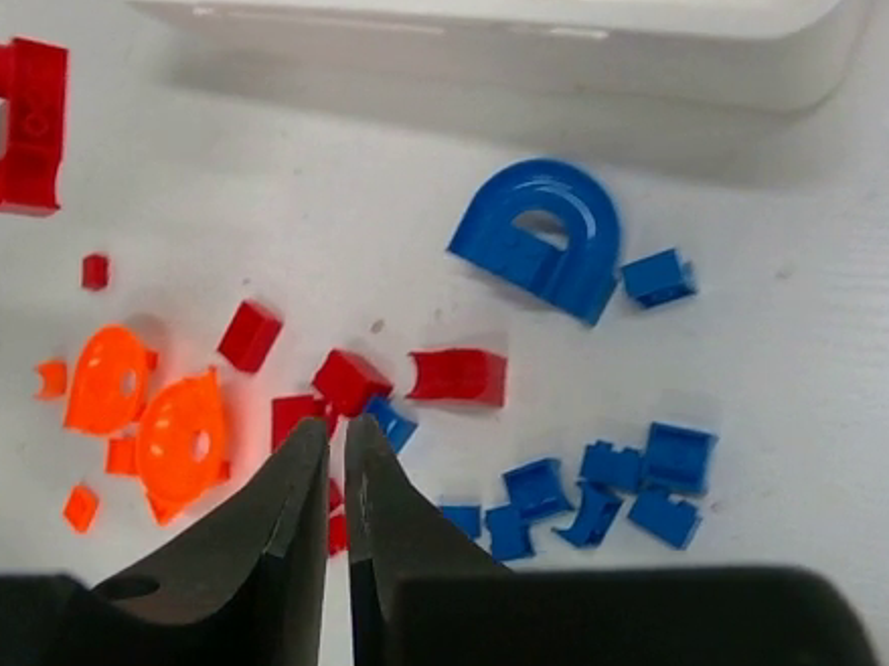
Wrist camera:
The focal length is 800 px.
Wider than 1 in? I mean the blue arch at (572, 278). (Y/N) Y
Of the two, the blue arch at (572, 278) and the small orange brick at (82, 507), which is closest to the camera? the blue arch
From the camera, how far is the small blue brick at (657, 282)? 21.2 cm
